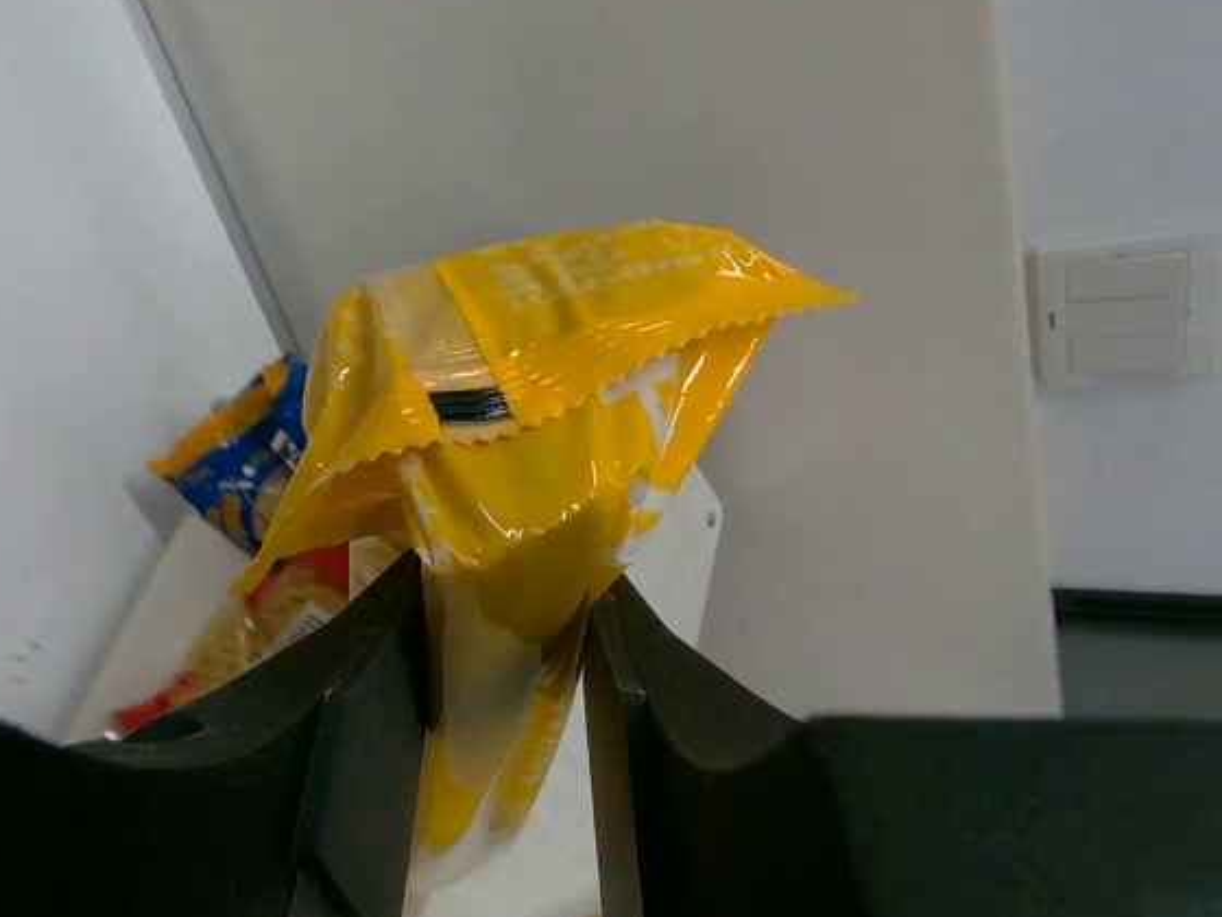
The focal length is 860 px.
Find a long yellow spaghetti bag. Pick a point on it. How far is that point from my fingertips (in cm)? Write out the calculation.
Where the fingertips would meet: pixel (509, 564), depth ~ 14.9 cm
Long yellow spaghetti bag: pixel (516, 400), depth ~ 10.3 cm
Forward = object depth - fingertip depth = 10.3 - 14.9 = -4.6 cm
Right of the fingertips ~ 0.3 cm
Down from the fingertips ~ -2.6 cm
Total distance = sqrt(forward**2 + right**2 + down**2) = sqrt((-4.6)**2 + 0.3**2 + (-2.6)**2) = 5.3 cm
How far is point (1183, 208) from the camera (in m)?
0.440
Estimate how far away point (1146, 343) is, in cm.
48.2
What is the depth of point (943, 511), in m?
0.559
